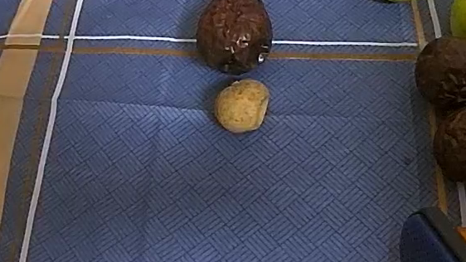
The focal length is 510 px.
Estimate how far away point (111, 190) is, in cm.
23.4
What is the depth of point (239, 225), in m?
0.21
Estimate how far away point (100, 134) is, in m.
0.25
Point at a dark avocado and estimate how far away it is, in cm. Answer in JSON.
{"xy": [233, 36], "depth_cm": 23.1}
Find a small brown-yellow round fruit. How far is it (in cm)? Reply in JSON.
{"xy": [242, 104], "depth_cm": 22.2}
